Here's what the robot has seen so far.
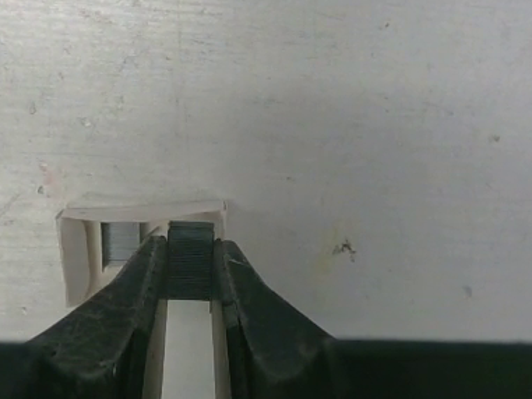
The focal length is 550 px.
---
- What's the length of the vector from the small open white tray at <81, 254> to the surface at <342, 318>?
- Roughly 9 cm
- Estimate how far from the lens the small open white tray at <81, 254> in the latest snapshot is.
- Roughly 17 cm
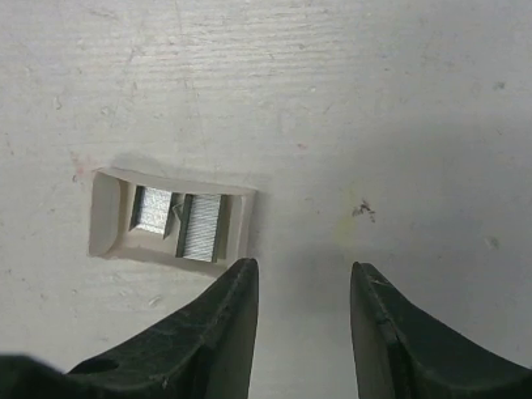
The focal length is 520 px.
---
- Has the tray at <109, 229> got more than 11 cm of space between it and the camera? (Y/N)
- Y
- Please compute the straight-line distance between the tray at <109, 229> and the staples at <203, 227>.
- Roughly 3 cm
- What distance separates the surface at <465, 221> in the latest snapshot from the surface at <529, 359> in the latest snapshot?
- Roughly 6 cm
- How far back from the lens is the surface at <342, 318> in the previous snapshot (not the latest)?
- Roughly 20 cm
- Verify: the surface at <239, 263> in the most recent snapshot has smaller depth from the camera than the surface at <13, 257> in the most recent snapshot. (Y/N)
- Y
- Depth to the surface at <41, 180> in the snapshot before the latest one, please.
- Roughly 17 cm
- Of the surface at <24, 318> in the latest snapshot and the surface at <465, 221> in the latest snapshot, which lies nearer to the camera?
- The surface at <465, 221> in the latest snapshot
